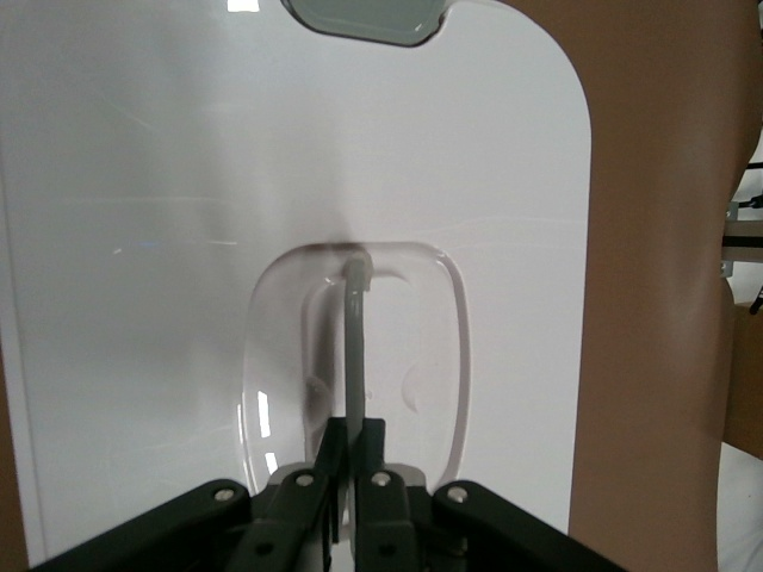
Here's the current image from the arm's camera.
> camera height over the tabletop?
about 32.9 cm
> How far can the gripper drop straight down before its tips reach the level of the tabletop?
about 18.1 cm
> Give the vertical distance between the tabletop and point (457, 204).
about 13.1 cm
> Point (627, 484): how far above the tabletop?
about 0.0 cm
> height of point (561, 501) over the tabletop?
about 13.8 cm
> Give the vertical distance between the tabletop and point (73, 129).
about 13.0 cm
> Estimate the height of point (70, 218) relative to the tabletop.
about 12.6 cm
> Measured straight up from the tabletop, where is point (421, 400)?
about 13.0 cm
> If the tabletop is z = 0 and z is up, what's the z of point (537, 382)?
about 13.3 cm
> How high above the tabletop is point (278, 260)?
about 12.9 cm
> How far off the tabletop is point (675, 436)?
about 0.0 cm
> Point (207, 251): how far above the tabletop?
about 12.8 cm
